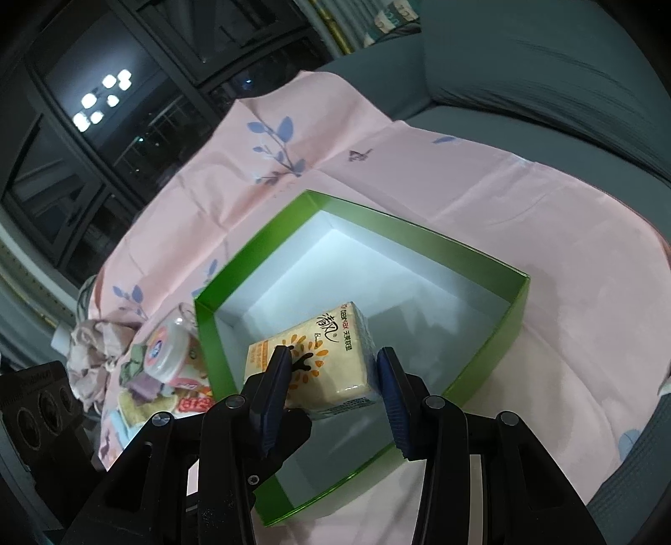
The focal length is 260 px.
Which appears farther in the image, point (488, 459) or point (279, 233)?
point (279, 233)

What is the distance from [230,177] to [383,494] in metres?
0.633

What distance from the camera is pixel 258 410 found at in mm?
76

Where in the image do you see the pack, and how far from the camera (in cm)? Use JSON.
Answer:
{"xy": [331, 360], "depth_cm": 11.6}

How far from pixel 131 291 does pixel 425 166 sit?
77.6 centimetres

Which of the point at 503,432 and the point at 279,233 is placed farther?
the point at 279,233

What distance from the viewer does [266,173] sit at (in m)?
0.531

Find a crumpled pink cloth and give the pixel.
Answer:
(94,348)

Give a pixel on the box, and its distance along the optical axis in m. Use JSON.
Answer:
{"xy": [482, 352], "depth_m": 0.107}

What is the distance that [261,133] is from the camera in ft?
1.614

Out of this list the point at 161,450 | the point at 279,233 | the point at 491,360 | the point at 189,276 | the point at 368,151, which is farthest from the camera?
the point at 189,276

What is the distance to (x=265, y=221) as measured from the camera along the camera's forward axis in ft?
1.577

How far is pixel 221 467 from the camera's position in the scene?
0.166 feet

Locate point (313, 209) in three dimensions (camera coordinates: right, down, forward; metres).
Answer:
(-0.026, -0.100, 0.322)

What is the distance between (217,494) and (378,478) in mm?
129

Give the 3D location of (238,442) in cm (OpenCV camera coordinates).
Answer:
(-2.9, 4.8, 6.6)

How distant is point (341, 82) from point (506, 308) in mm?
619

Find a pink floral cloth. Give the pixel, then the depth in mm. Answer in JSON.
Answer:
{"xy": [524, 201], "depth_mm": 231}

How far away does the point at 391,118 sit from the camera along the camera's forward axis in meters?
0.539

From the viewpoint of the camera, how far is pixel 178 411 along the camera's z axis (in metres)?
0.247

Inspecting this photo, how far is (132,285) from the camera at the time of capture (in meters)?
0.567
